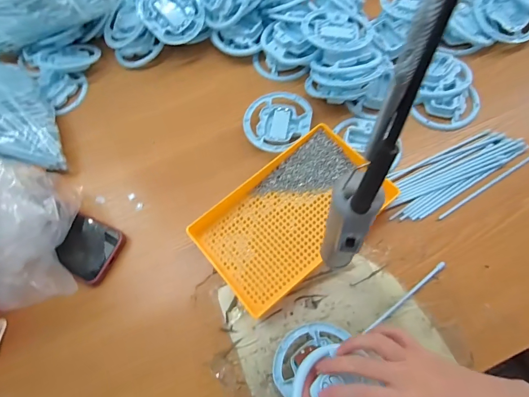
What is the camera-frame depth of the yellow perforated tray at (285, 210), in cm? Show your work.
Opposite edges: (218, 274), (363, 158)
Actual size parallel to the image plane ~ 24.9 cm
Size in pixels = sqrt((363 - 218)**2 + (274 - 158)**2) = 186 px
Focal length ~ 330 px
Depth = focal length * actual size / size in pixels = 330 * 24.9 / 186 = 44.2 cm
